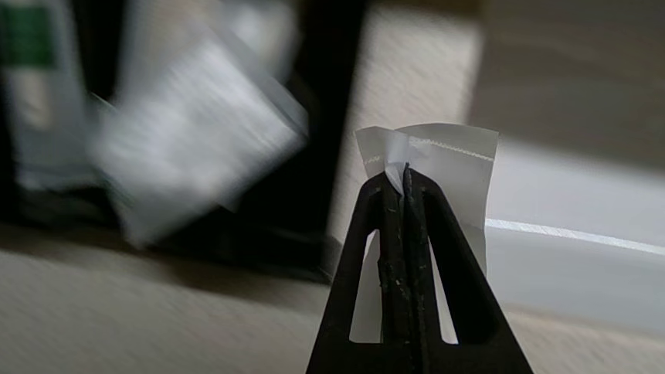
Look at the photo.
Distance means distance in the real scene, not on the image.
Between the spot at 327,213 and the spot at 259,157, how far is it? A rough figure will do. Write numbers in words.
Forty-two millimetres
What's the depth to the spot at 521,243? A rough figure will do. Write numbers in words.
Three hundred seventy-one millimetres
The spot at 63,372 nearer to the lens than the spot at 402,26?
No
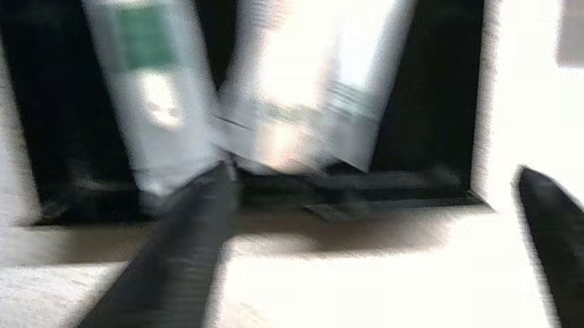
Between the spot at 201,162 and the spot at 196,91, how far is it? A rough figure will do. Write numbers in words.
Thirty-five millimetres
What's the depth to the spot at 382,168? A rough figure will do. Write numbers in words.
Two hundred thirty-three millimetres
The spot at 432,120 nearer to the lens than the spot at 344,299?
Yes
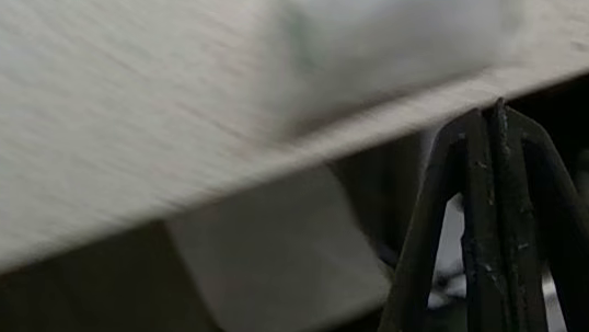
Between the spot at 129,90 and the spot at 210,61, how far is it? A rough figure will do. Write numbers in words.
Thirty millimetres
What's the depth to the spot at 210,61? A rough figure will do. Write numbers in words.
Two hundred fifty-three millimetres
